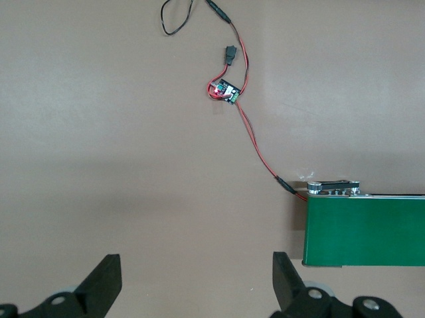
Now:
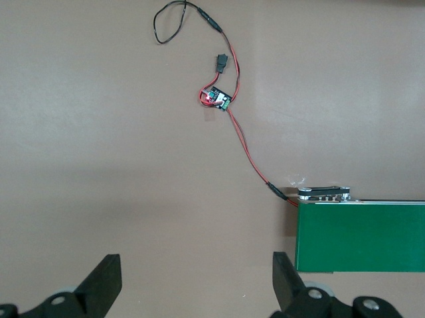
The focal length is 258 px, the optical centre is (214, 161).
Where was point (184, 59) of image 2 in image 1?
[192, 51]
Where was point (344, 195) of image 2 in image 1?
[354, 189]
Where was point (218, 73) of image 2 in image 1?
[227, 66]
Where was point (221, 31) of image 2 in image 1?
[230, 22]
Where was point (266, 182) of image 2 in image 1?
[275, 176]
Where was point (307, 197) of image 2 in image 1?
[316, 191]
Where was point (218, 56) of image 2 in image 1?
[227, 48]
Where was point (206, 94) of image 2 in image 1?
[214, 87]
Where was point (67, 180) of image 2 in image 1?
[74, 174]
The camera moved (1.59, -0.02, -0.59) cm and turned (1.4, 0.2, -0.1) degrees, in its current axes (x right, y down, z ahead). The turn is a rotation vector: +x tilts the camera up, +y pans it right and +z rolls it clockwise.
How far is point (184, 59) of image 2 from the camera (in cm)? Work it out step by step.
Match in image 1: (192, 51)
Lens distortion: small
Without the rotation = (192, 51) rotated by (-1.4, -0.2, 0.1) degrees = (192, 58)
Shift in x = 192 - 184 = 8 px, too small to triangulate
Depth by eye: about 55.5 cm
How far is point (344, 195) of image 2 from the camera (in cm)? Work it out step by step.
Match in image 1: (354, 189)
Lens distortion: small
Without the rotation = (354, 189) rotated by (-1.4, -0.2, 0.1) degrees = (353, 196)
Shift in x = 353 - 344 = 9 px, too small to triangulate
Depth by eye: about 55.5 cm
